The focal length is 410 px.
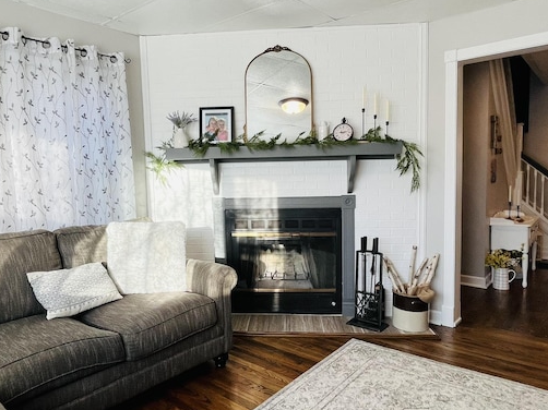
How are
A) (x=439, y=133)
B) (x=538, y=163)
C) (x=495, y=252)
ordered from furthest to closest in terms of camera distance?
(x=538, y=163), (x=495, y=252), (x=439, y=133)

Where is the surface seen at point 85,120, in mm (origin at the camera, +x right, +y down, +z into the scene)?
(-1396, -626, 2994)

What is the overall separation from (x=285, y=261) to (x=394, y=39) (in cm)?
198

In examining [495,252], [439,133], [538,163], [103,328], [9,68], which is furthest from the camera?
[538,163]

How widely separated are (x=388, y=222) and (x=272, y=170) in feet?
3.38

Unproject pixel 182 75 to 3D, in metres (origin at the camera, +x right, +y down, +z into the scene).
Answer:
(-0.75, -1.07, 3.37)

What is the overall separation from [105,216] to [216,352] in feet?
4.55

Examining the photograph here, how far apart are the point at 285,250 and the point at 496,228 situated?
8.53ft

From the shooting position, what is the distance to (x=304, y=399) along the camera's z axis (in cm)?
217

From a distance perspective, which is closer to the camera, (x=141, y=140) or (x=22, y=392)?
(x=22, y=392)

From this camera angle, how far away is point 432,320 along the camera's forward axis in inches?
131

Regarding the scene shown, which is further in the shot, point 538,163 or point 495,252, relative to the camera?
point 538,163

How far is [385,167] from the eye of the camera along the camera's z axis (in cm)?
333

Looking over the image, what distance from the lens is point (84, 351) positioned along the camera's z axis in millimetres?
1851

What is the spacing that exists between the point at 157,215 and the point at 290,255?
1195 mm

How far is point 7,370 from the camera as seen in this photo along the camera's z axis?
1608 millimetres

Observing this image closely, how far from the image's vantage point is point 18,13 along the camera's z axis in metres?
2.64

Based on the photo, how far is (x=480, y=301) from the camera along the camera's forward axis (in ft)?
12.8

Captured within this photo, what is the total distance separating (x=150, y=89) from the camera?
341 cm

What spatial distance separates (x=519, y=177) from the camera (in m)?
5.93

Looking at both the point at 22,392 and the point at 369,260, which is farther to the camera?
the point at 369,260

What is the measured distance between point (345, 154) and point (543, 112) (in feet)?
16.3

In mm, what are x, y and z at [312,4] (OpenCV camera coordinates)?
(262, -1366, 2819)
